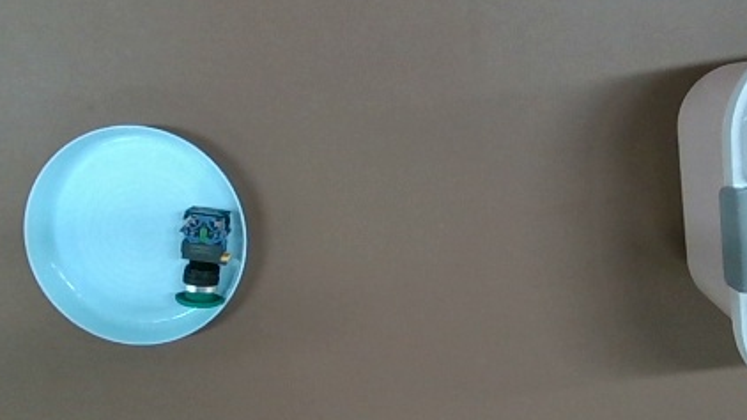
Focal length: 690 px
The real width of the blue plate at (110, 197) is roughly 18.4 cm.
